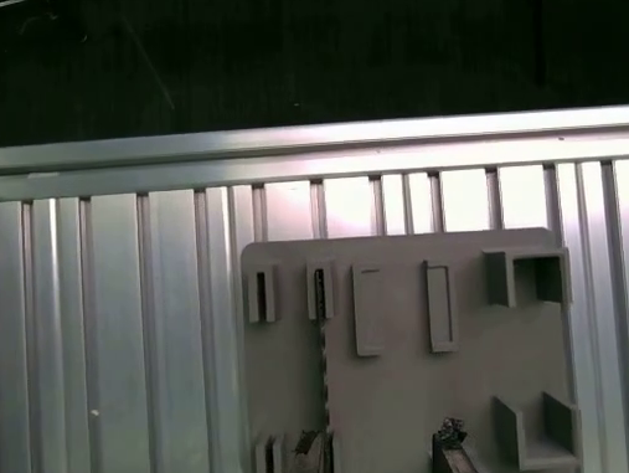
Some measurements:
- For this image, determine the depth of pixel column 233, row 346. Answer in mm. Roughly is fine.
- Approximately 331 millimeters
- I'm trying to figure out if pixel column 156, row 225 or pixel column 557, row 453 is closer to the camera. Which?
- Pixel column 557, row 453
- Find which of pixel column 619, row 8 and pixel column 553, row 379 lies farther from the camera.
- Pixel column 619, row 8
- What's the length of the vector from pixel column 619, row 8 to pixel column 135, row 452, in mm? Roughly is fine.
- Approximately 1333 millimeters
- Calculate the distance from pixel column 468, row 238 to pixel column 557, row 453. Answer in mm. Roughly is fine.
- Approximately 139 millimeters
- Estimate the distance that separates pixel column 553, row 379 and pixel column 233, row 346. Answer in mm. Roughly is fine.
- Approximately 212 millimeters
